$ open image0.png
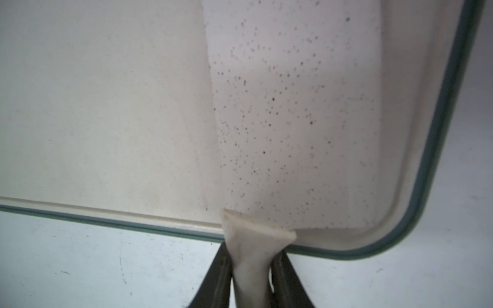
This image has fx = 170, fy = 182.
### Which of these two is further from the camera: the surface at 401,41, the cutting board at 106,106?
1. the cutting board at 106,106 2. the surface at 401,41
1.

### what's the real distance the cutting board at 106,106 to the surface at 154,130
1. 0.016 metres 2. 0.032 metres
2.

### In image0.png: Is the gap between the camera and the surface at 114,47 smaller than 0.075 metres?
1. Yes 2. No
2.

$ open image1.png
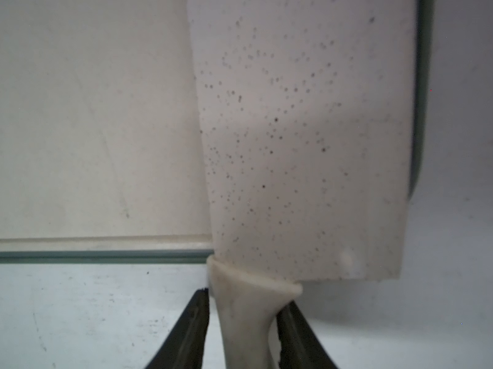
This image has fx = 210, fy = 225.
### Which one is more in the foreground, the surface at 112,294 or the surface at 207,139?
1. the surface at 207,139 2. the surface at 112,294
1.

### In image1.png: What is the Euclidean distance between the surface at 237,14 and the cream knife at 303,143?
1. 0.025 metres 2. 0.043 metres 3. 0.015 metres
2.

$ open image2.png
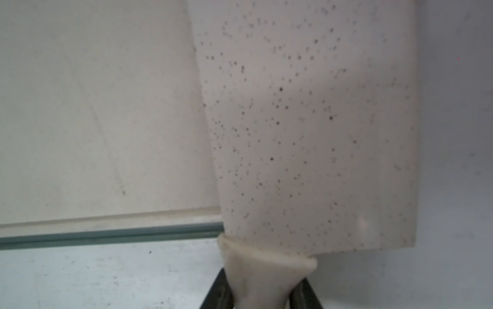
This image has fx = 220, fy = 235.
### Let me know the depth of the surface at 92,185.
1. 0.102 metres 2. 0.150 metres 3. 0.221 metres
1.

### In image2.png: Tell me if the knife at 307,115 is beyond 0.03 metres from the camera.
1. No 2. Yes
2.

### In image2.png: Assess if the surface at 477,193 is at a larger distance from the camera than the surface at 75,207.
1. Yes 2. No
2.

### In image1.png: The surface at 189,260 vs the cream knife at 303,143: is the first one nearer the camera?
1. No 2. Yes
1.

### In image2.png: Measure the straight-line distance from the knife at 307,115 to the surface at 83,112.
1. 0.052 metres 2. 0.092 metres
2.

